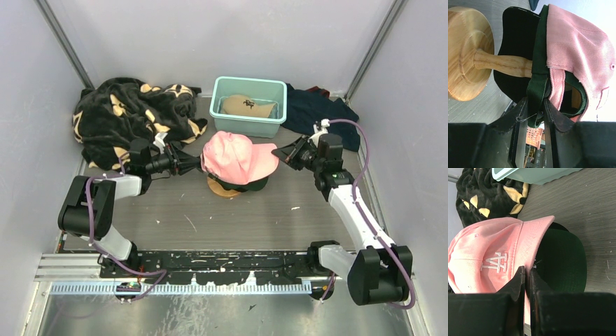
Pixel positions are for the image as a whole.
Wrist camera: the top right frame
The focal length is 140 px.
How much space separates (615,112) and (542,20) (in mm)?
864

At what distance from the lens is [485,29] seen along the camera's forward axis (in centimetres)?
25.9

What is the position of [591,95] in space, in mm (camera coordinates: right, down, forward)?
(70, 13, 158)

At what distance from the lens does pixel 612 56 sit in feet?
0.549

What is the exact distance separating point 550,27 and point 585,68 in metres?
0.063

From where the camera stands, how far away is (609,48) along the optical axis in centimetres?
16.7

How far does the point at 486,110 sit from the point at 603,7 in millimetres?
713

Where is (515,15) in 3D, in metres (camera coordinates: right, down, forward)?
(-0.026, -0.108, 0.217)

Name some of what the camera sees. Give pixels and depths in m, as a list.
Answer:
- dark green cap (539, 45): 0.157 m
- black cap (514, 38): 0.238 m

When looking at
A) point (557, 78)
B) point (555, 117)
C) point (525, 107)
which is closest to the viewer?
point (555, 117)

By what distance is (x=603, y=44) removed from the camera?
0.166 m

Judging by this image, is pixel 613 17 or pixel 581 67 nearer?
pixel 581 67

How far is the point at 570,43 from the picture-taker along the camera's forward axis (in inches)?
5.88

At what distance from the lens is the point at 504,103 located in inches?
21.43

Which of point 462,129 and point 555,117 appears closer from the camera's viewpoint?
point 462,129

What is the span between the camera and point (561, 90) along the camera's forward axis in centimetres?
15.2

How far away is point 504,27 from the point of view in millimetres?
236

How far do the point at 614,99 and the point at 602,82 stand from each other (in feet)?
2.493
